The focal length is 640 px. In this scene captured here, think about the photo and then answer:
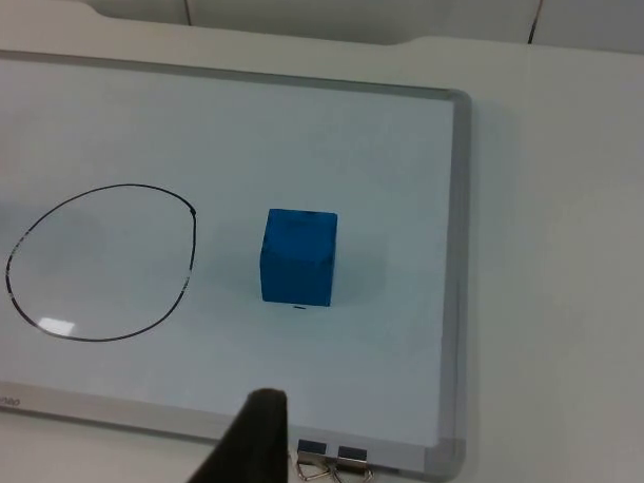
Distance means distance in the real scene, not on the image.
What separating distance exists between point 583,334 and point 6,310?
1.352 ft

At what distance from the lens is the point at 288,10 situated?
742mm

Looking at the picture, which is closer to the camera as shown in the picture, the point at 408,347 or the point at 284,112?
the point at 408,347

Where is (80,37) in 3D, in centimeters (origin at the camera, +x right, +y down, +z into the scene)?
(-26.7, -22.6, 72.2)

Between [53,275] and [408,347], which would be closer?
[408,347]

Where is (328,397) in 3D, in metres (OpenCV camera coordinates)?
(0.004, 0.102, 0.417)

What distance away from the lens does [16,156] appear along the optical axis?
1.901ft

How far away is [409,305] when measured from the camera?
467 mm

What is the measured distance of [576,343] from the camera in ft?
1.48

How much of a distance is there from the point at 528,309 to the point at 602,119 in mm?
248

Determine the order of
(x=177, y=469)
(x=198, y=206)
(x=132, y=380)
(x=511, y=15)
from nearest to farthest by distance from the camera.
(x=177, y=469), (x=132, y=380), (x=198, y=206), (x=511, y=15)

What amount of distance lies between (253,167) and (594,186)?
294mm

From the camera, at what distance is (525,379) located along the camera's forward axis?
431mm

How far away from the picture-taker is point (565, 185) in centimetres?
55.7

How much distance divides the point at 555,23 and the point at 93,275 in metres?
0.54

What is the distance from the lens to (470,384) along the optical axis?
428mm

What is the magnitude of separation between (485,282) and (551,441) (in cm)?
12.8

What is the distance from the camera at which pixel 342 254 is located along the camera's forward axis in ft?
1.64

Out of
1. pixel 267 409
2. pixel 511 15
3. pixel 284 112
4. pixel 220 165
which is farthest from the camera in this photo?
pixel 511 15

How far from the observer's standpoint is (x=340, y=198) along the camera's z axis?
0.54 meters

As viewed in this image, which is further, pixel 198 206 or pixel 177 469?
pixel 198 206

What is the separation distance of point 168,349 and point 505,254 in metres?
0.27

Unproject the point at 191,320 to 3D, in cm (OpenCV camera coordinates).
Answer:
(-9.4, 5.6, 45.8)
